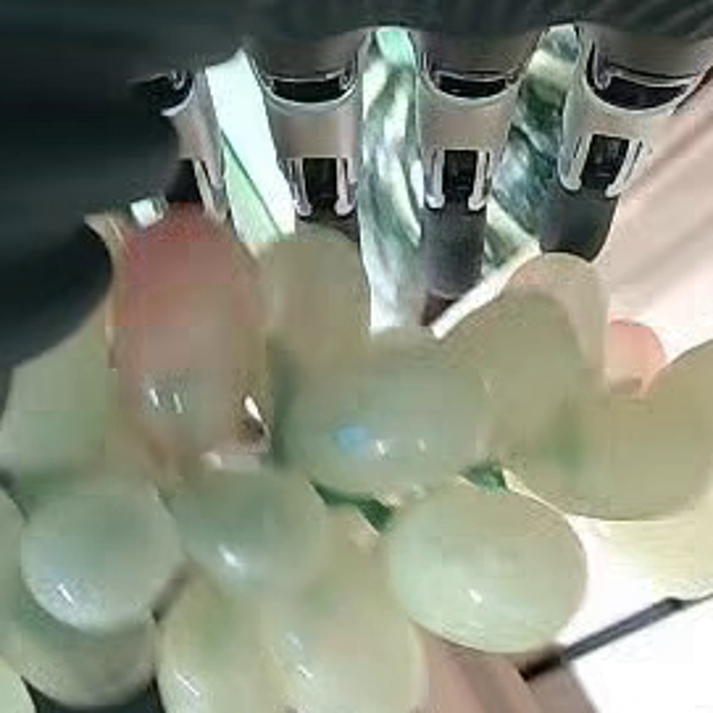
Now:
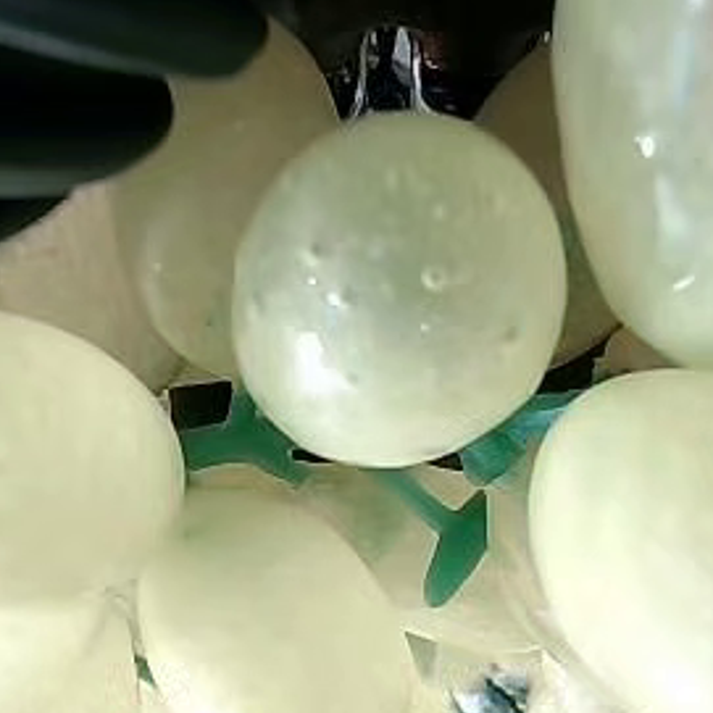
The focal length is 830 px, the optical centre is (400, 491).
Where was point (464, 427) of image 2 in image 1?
moved
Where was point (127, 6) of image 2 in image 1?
on the gripper
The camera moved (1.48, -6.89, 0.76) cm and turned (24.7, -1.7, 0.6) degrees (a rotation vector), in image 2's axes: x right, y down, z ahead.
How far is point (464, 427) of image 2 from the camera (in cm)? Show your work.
In image 1: it moved, so can't triangulate
Estimated depth ~ 6.6 cm
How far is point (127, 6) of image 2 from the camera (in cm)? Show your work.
In image 1: it moves with the camera, so can't triangulate
Estimated depth ~ 4.9 cm
